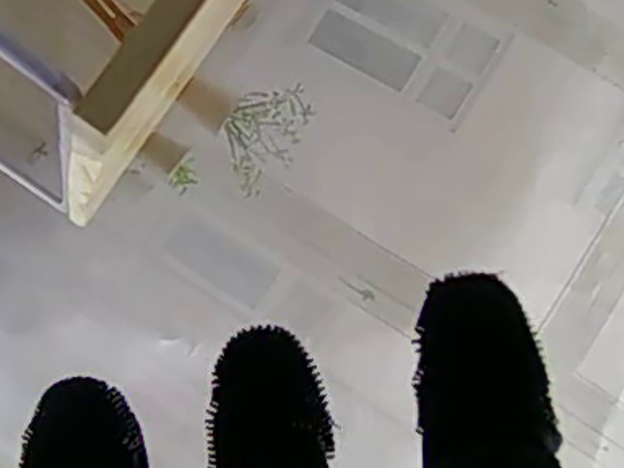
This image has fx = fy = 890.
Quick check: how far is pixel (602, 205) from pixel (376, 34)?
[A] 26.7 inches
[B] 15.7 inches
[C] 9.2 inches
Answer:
C
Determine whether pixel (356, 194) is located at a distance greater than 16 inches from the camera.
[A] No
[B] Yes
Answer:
B
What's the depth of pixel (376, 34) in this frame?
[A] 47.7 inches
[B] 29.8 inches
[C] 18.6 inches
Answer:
B
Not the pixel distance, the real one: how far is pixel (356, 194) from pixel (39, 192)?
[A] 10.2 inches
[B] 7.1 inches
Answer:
A
